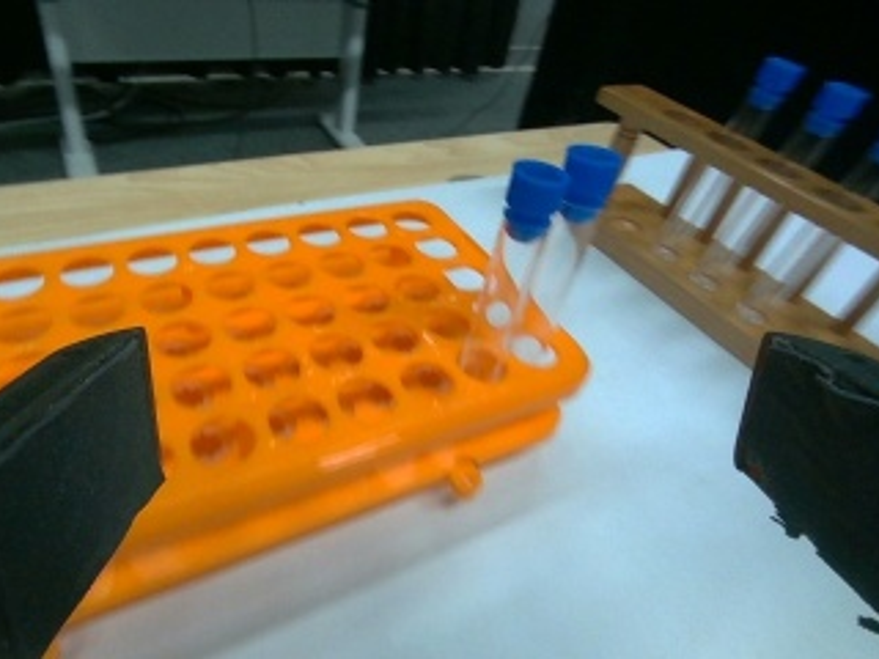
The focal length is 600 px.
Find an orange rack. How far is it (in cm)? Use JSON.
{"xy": [303, 311], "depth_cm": 21.6}
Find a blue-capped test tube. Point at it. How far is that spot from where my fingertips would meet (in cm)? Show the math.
Where the fingertips would meet: at (441, 370), depth: about 11.4 cm
Blue-capped test tube: at (537, 185), depth: about 16.1 cm
Forward = object depth - fingertip depth = 16.1 - 11.4 = 4.7 cm
Right of the fingertips: about 3.0 cm
Down from the fingertips: about -4.7 cm
Distance = sqrt(forward^2 + right^2 + down^2) = sqrt(4.7^2 + 3.0^2 + (-4.7)^2) = 7.3 cm
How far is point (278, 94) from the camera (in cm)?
205.1
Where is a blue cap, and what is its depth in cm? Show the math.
Location: (594, 163)
Edges: (590, 219), (595, 145)
Size in pixels = sqrt((595 - 590)^2 + (219 - 145)^2) = 74 px
Actual size: about 2.1 cm
Distance from the camera = focal length * actual size / size in pixels = 600 * 2.1 / 74 = 17.0 cm
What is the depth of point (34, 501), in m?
0.061
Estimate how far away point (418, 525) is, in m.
0.210
